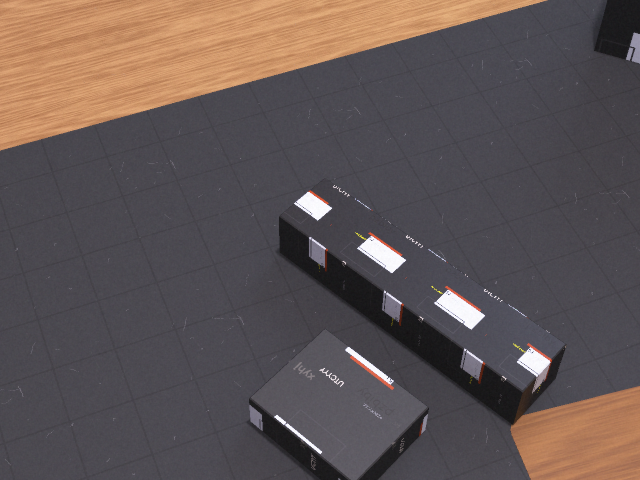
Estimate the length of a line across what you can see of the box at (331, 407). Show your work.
Real span: about 9.0 cm
Endpoints: (283, 367), (395, 460)
Span in pixels = sqrt((395 - 283)^2 + (460 - 367)^2) = 146 px
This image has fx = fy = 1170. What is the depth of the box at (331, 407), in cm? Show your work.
Depth = focal length * real span / span in pixels = 1170 * 9.0 / 146 = 72.1 cm
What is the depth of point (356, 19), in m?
2.014
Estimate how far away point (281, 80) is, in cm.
93.0
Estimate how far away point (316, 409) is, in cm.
71.4
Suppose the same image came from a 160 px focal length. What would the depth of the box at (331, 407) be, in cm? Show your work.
Depth = focal length * real span / span in pixels = 160 * 9.0 / 146 = 9.9 cm
